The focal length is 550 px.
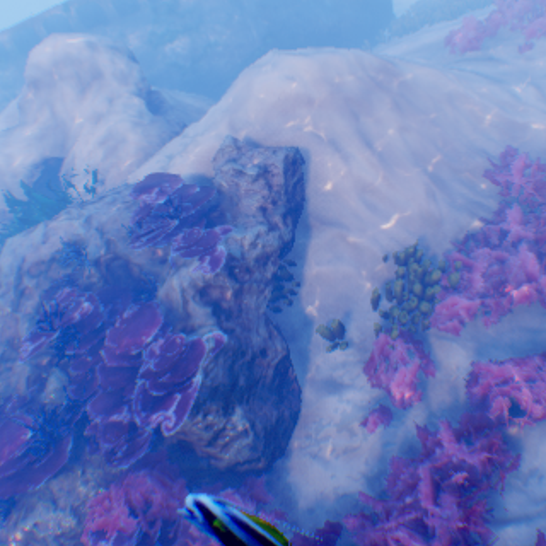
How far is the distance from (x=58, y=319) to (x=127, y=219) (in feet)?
8.42

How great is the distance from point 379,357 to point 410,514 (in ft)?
8.58

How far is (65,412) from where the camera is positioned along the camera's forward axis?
343 inches

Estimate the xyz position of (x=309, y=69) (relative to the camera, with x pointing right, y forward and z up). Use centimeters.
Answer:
(75, 1056, 416)

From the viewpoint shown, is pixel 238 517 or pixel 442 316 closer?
pixel 238 517

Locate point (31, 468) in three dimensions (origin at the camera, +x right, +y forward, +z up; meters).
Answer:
(-3.31, 8.29, -2.60)

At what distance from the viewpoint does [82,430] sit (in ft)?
28.4

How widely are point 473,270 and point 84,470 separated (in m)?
6.75

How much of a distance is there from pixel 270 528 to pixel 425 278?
7.41 meters

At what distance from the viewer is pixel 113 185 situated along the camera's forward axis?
12.6 m

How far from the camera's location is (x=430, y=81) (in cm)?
1143

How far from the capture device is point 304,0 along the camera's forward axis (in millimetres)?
19216

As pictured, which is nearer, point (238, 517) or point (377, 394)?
point (238, 517)

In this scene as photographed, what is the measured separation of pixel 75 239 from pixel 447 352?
6909mm

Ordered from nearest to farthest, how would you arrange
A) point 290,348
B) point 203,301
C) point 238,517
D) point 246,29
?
point 238,517 → point 203,301 → point 290,348 → point 246,29

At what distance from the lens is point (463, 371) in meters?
8.48

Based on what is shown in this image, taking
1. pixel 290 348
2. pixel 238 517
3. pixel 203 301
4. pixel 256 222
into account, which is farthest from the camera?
pixel 290 348

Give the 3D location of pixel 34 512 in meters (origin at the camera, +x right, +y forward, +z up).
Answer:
(-3.26, 8.41, -3.21)

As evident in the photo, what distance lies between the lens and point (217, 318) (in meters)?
8.33

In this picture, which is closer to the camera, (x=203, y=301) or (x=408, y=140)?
(x=203, y=301)

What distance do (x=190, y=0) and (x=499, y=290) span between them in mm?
16289

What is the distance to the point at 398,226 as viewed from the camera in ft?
33.1

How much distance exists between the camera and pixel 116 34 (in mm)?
19965
